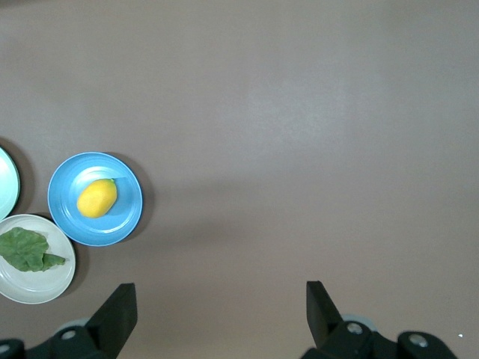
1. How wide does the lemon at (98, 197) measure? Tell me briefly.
roughly 2.3 in
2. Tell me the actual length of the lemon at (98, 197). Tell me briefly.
close to 3.3 in
